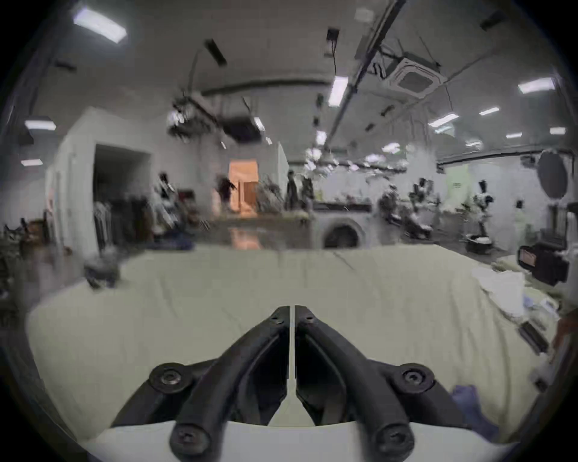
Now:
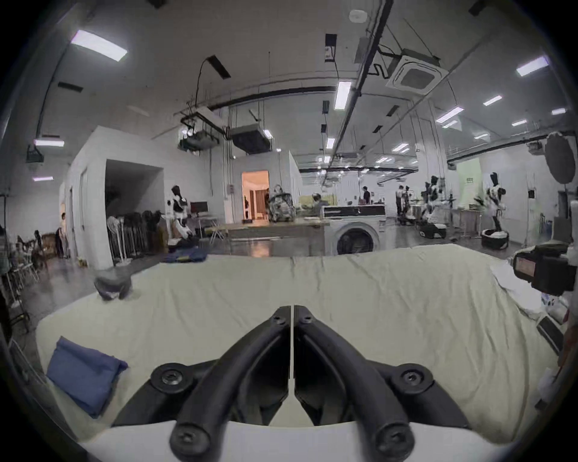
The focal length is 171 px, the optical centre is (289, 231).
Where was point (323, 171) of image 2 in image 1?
[312, 165]
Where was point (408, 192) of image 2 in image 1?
[396, 191]
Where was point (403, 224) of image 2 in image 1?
[388, 222]
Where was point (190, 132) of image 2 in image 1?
[181, 118]
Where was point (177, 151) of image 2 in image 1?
[167, 137]
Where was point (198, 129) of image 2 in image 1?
[190, 116]
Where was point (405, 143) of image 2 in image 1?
[397, 144]
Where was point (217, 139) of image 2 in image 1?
[207, 127]
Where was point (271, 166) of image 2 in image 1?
[261, 157]
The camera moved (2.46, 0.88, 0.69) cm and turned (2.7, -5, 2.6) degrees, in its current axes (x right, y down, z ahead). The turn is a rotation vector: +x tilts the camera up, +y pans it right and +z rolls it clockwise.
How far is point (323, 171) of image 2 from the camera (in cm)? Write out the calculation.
Match in image 1: (312, 165)
Lens distortion: small
Corrected for the turn = (312, 165) rotated by (-2.7, 5, -2.6) degrees = (324, 172)
Disparity in x = 324 − 323 = 1 px, too small to triangulate
Depth by eye ≈ 779.0 cm
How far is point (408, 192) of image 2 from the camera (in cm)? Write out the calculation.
Match in image 1: (396, 191)
Lens distortion: too large to triangulate
Depth by eye ≈ 569.7 cm
